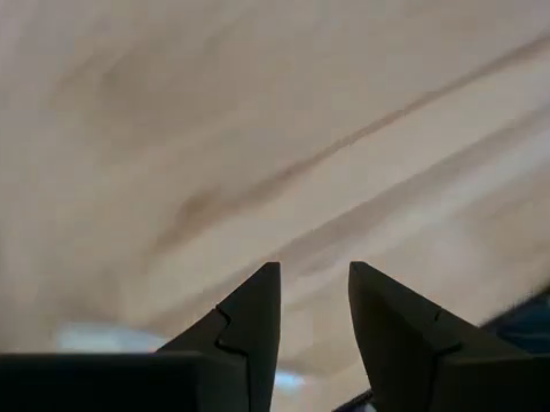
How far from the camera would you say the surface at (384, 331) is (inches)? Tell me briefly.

Depth: 3.1 in.

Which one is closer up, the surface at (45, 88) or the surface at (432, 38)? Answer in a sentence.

Pretty sure it's the surface at (45, 88).

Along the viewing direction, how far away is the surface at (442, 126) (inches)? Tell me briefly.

Looks like 9.3 in.

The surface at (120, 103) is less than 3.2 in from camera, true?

No.

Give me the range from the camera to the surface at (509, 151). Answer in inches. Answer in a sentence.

It's about 10.3 in away.

